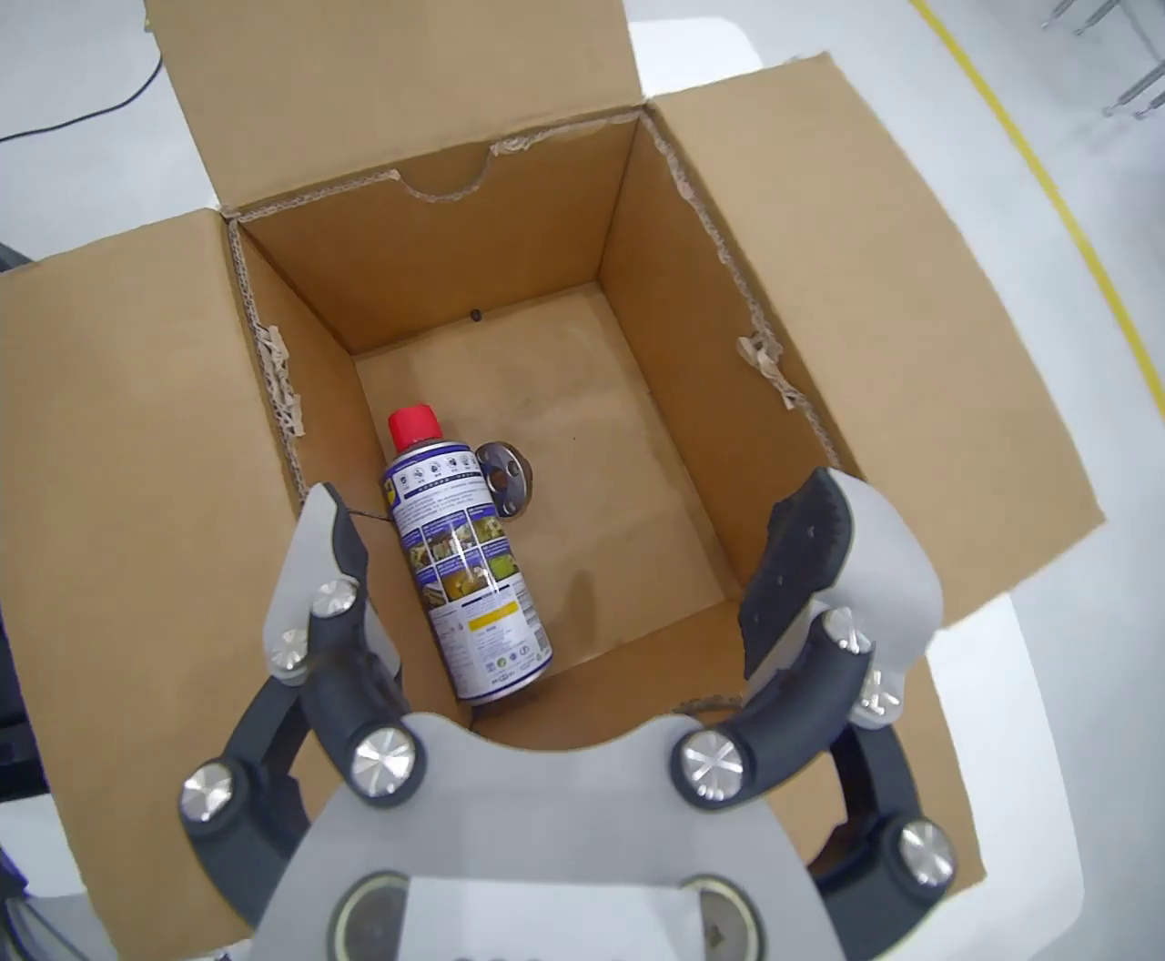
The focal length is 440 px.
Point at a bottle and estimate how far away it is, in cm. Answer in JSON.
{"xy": [491, 635], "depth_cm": 25.7}
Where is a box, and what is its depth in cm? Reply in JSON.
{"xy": [410, 168], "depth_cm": 21.7}
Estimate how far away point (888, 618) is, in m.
0.07
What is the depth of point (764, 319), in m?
0.22
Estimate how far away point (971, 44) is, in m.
1.55
